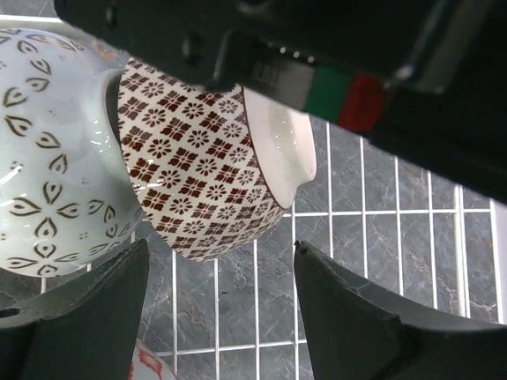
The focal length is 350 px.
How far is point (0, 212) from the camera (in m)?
0.12
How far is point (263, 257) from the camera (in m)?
0.27
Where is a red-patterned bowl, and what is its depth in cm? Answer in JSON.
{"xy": [219, 162], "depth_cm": 13.3}
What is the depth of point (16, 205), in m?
0.12
